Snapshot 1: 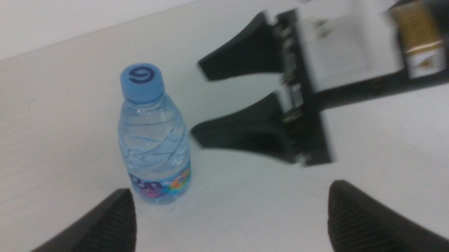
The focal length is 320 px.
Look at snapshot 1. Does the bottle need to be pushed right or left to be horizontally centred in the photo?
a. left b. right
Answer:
b
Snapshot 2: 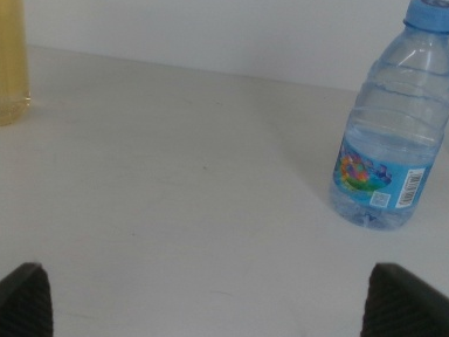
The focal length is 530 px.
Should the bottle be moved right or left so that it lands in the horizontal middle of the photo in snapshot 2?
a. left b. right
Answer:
a
